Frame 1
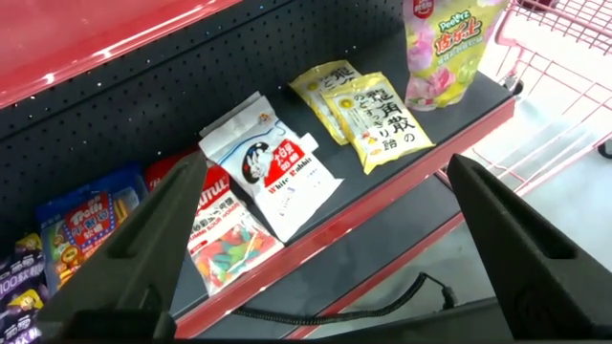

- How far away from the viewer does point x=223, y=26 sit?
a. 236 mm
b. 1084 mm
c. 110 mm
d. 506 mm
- d
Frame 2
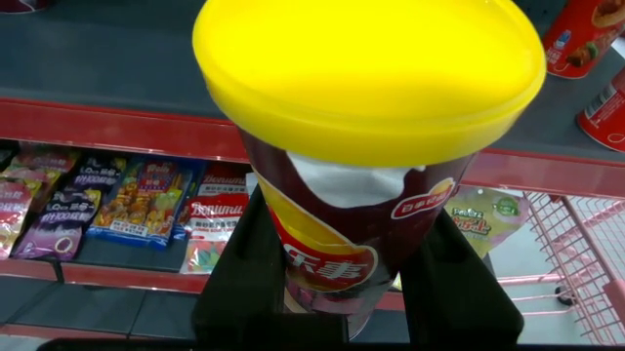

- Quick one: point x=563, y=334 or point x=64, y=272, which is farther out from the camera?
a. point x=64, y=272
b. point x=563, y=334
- b
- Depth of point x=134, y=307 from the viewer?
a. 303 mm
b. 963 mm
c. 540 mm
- b
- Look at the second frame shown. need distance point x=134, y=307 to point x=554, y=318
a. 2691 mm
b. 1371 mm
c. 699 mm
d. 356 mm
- b
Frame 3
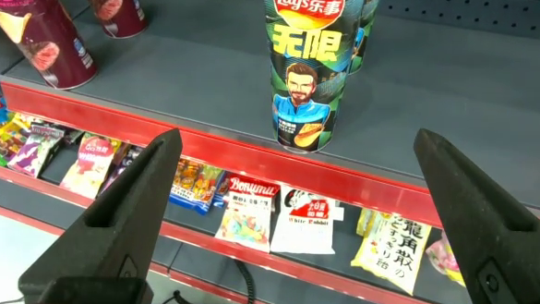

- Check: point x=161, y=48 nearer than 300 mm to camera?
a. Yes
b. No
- b
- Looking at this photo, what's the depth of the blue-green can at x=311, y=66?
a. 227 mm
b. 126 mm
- a
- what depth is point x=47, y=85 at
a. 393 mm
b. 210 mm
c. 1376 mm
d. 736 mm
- a
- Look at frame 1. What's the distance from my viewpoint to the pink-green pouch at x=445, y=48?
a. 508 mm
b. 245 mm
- a
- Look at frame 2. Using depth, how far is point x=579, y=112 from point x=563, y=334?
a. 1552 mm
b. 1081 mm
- b
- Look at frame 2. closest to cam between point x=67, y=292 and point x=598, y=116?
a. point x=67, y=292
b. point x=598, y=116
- b
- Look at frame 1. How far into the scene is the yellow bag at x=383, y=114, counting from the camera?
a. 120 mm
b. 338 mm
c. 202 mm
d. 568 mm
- d
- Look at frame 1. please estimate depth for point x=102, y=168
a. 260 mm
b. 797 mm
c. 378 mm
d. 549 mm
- d
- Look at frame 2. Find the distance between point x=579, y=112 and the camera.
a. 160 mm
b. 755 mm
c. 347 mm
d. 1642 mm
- c
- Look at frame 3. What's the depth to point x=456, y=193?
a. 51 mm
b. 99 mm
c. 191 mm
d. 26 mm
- b
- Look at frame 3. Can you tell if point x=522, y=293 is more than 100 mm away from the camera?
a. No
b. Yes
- a
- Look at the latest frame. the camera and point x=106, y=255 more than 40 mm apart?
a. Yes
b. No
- a
